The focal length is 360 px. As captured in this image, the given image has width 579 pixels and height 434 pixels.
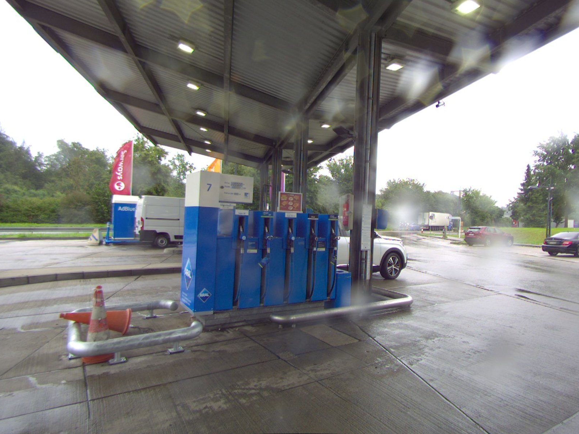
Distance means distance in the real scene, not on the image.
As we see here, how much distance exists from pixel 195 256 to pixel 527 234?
4142 cm

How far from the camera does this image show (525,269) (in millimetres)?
11151

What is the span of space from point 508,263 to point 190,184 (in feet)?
42.8

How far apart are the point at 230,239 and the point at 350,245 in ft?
8.05

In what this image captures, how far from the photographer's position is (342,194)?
647cm

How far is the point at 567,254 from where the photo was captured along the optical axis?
63.0ft

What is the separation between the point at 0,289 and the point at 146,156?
3626cm

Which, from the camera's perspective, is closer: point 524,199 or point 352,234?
point 352,234

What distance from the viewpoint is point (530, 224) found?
138 feet

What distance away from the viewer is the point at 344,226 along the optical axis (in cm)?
625

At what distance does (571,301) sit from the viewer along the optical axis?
266 inches

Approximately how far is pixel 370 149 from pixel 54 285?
6.76 metres

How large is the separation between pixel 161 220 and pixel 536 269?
1552cm

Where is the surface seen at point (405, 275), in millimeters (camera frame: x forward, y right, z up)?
(9351, 3084, -1490)

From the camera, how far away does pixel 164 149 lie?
4466 cm

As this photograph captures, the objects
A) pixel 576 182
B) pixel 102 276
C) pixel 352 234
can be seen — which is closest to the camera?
pixel 352 234

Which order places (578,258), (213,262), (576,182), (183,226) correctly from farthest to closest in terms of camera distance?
(576,182) > (578,258) > (183,226) > (213,262)

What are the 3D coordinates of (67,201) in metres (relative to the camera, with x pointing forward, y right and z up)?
(38.66, -23.50, 1.59)

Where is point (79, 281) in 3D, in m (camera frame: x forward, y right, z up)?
(7.91, -4.57, -1.34)

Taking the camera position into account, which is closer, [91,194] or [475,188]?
[91,194]

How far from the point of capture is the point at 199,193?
15.1 ft

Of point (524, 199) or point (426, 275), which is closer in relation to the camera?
point (426, 275)

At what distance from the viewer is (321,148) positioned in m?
19.4
